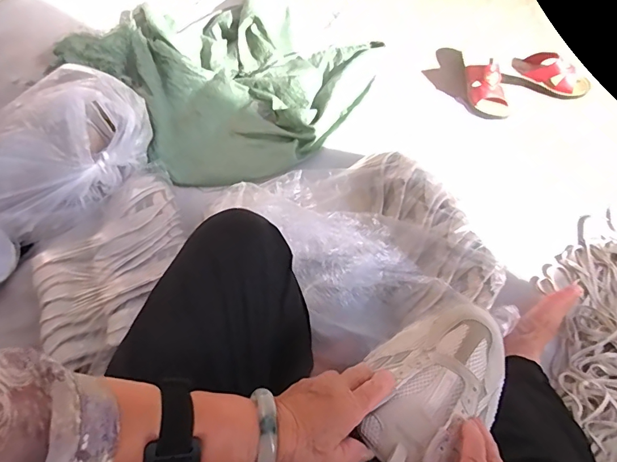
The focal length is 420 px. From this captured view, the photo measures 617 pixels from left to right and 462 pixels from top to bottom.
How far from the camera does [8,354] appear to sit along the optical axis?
0.817ft

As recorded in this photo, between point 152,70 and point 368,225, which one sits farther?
point 152,70

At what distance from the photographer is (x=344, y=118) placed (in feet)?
3.351

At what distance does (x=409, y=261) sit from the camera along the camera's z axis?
30.08 inches

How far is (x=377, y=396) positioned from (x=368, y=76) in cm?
89.9

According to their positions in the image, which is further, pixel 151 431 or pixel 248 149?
pixel 248 149

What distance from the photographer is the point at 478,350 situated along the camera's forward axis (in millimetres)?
423

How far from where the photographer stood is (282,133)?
0.980 meters

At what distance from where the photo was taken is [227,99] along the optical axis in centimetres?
106.0

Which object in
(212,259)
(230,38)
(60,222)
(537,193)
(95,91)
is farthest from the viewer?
(230,38)

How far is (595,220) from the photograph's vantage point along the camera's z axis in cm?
92.8

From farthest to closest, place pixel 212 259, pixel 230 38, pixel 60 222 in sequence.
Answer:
pixel 230 38
pixel 60 222
pixel 212 259

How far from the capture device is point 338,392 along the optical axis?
35.3 centimetres

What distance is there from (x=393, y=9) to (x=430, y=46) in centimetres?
17.6

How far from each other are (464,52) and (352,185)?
1.987 ft

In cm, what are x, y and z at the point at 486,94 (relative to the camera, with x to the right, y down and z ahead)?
(42.4, -32.6, 101.3)

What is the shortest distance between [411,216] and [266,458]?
554mm

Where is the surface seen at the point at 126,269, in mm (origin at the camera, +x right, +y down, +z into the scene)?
(-300, 64, 701)

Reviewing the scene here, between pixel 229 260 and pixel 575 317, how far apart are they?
0.725m

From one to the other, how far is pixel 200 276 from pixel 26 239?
0.525 meters

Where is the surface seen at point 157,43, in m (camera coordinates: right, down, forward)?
(-0.384, -0.479, 1.082)

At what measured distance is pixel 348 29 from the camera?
118.5 cm

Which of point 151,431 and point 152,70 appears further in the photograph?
point 152,70
